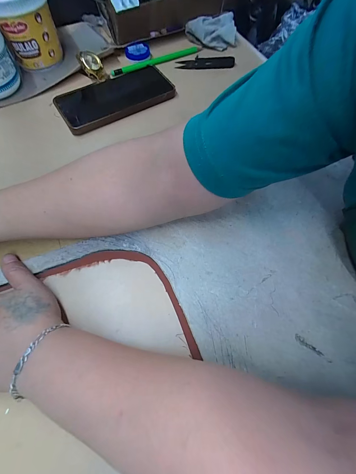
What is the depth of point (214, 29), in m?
0.395
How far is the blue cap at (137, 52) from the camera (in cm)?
39.8
